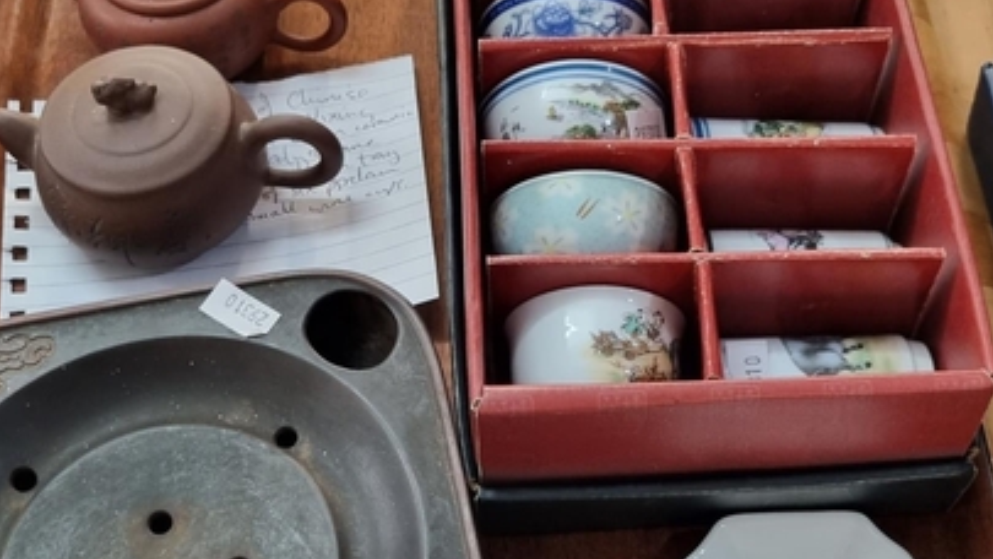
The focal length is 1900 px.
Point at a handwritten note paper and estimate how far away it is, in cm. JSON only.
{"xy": [280, 219], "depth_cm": 69.7}
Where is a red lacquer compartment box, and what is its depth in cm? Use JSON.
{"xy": [729, 138], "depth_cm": 62.5}
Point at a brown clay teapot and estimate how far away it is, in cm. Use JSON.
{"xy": [155, 155], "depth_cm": 64.7}
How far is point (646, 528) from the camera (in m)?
0.624
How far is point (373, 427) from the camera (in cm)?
61.0
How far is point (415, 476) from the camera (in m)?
0.592
